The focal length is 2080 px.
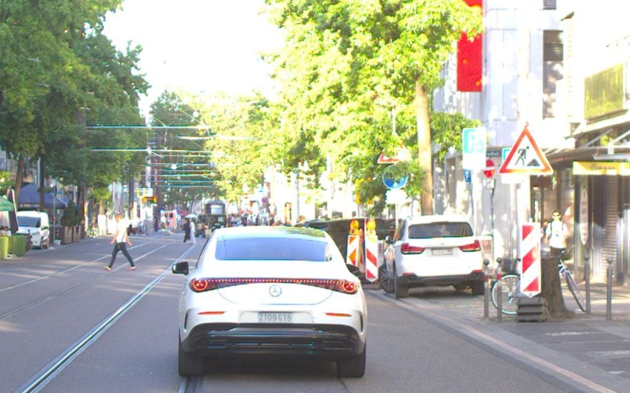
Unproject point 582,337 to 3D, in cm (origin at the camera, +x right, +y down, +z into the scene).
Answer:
(353, 185, 2746)

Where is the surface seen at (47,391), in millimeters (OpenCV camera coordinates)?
(-2413, 1744, 18648)

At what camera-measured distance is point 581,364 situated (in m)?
23.1

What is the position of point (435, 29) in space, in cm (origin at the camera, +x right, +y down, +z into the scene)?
(284, -393, 4948)

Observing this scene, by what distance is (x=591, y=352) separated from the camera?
25.0m

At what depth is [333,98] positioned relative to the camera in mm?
71169

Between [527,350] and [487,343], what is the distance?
1.32 m

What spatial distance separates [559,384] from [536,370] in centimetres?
174

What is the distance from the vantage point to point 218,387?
18.4 meters

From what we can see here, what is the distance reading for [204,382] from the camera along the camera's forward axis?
63.8 ft

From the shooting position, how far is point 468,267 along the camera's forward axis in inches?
1717

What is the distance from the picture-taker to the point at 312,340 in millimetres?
18993

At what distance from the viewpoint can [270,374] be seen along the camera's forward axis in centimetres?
2002

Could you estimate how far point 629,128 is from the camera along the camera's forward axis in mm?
46802
